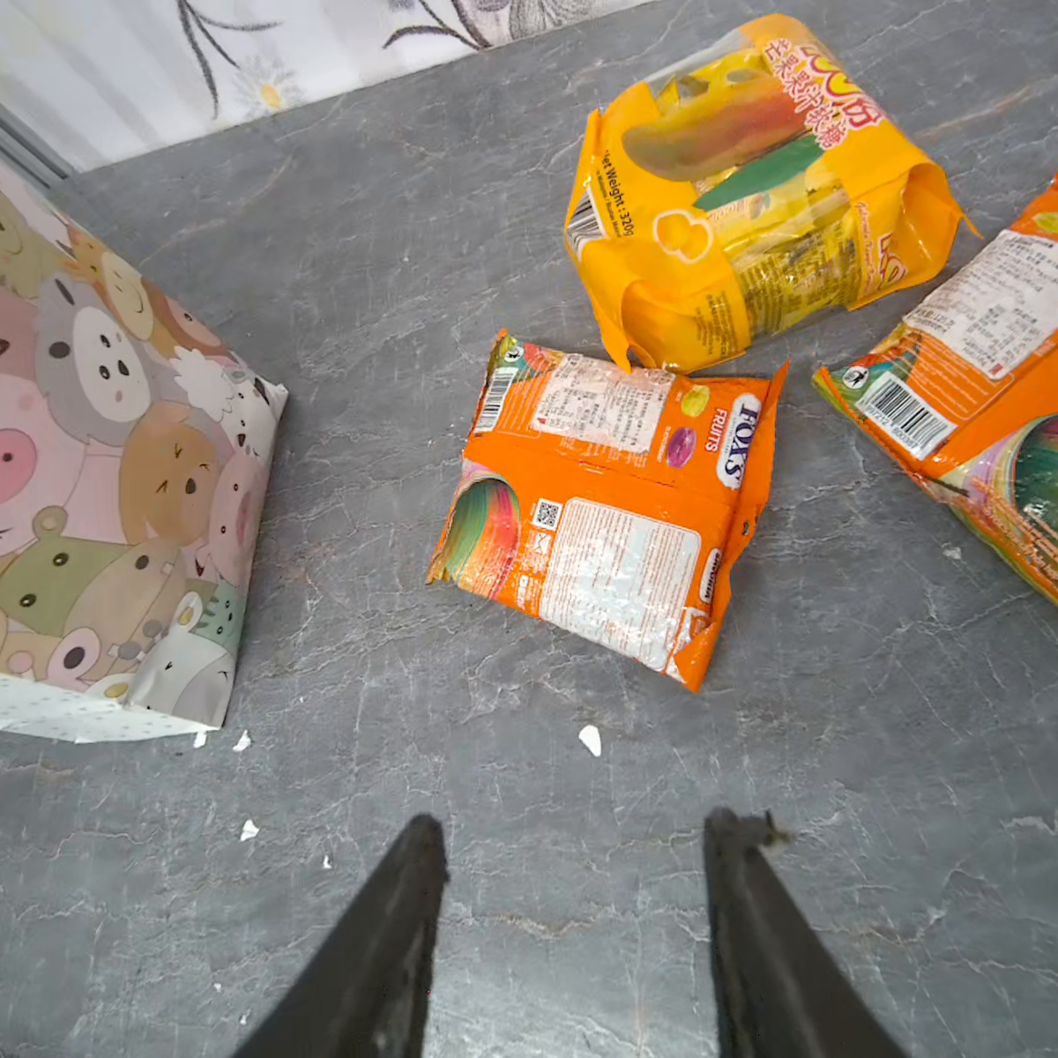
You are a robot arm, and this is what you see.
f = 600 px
Q: After turning this image 90 degrees to the right, is the yellow packet at x=759, y=204 in the top or bottom half?
A: bottom
Q: To crop the orange packet at x=612, y=490 out of the photo while keeping the yellow packet at x=759, y=204, which edge should you trim from: top or bottom?
A: bottom
